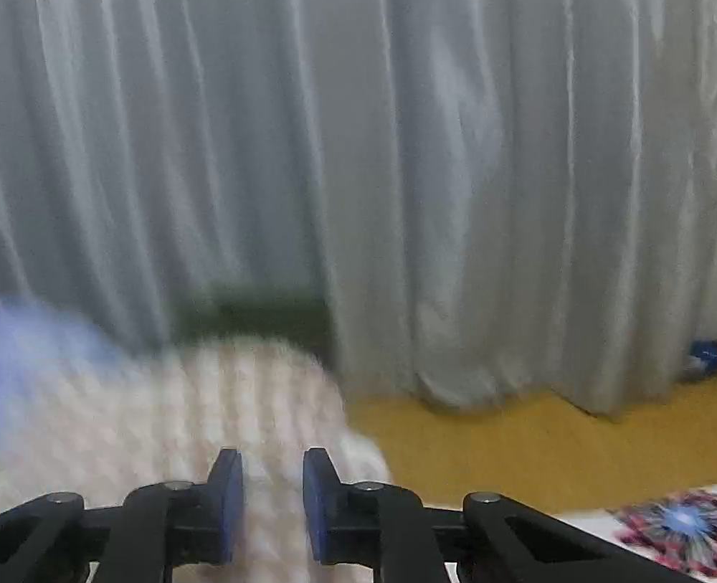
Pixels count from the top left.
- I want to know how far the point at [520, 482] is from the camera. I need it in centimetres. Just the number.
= 99.1
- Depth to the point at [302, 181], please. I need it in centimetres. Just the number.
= 99.8
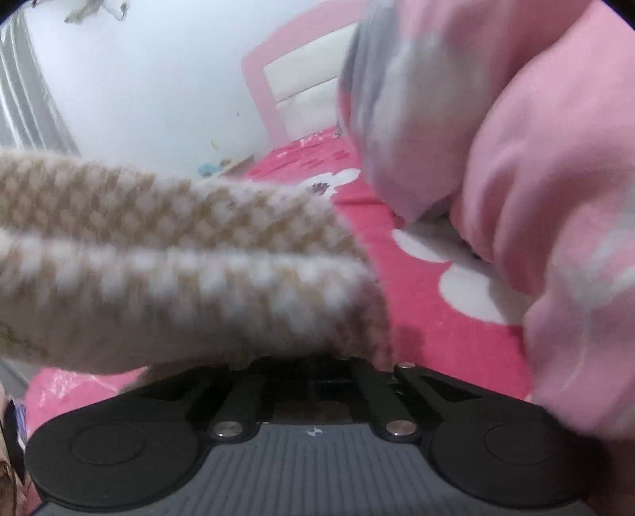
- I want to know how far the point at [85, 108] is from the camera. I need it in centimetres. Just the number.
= 105.0
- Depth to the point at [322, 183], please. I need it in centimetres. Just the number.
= 56.2
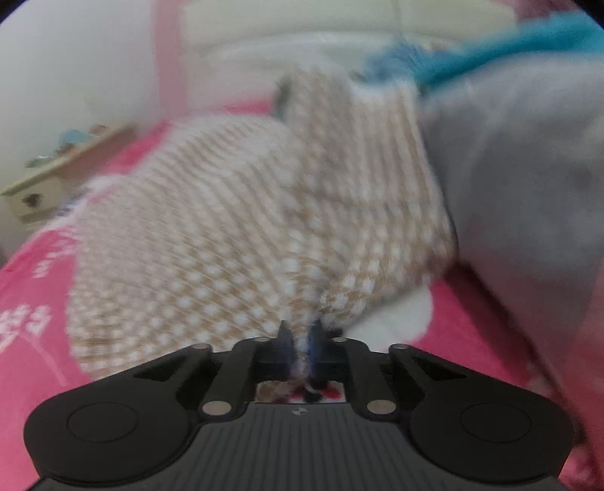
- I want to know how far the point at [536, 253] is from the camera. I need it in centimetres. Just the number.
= 9.4
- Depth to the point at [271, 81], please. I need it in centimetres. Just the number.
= 65.9
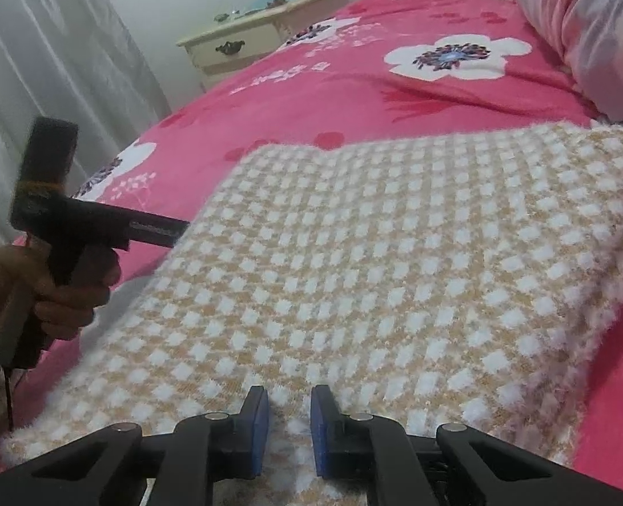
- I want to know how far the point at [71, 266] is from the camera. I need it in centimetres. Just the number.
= 25.2
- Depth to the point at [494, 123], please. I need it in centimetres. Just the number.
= 39.2
